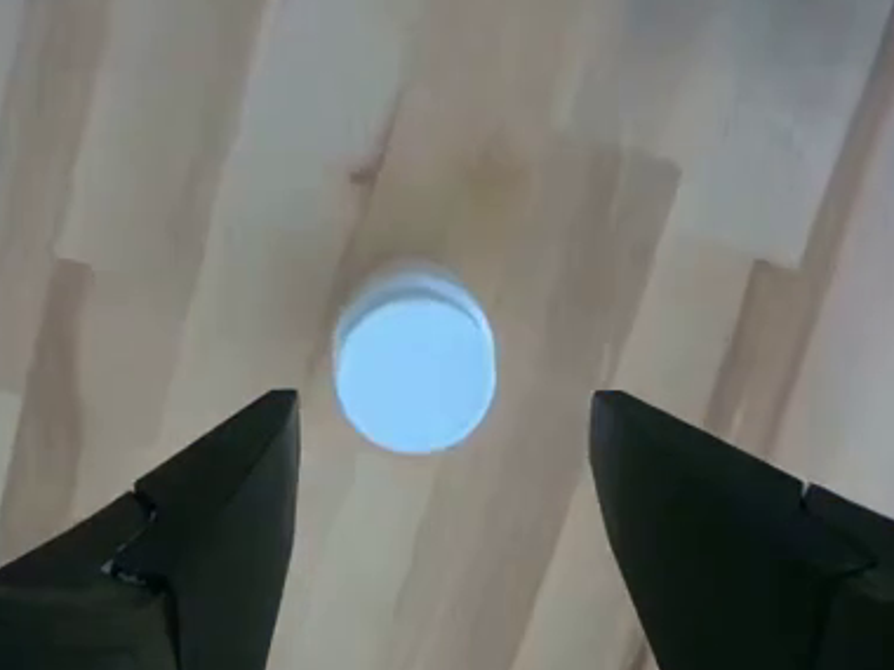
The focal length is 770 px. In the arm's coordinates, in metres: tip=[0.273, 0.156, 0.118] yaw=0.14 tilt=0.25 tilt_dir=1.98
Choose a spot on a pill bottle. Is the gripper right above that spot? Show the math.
Pill bottle: at (412, 372)
Where the gripper would land: (456, 354)
Offset right in the picture ≈ -0.010 m
Offset up in the picture ≈ -0.005 m
Picture right, in the arm's axes = (cos(yaw), sin(yaw)) = (cos(0.14), sin(0.14)) = (0.990, 0.140)
Picture up, in the arm's axes = (-sin(yaw), cos(yaw)) = (-0.140, 0.990)
Move = offset right · picture right + offset up · picture up = -0.010 · (0.990, 0.140) + (-0.005) · (-0.140, 0.990) = (-0.009, -0.006) m
New position = tip + move = (0.273, 0.156) + (-0.009, -0.006) = (0.264, 0.150) m
Distance to move = √((-0.009)² + (-0.006)²) = 0.011 m
Lined up (within 0.02 m)? 0.011 < 0.02, so yes
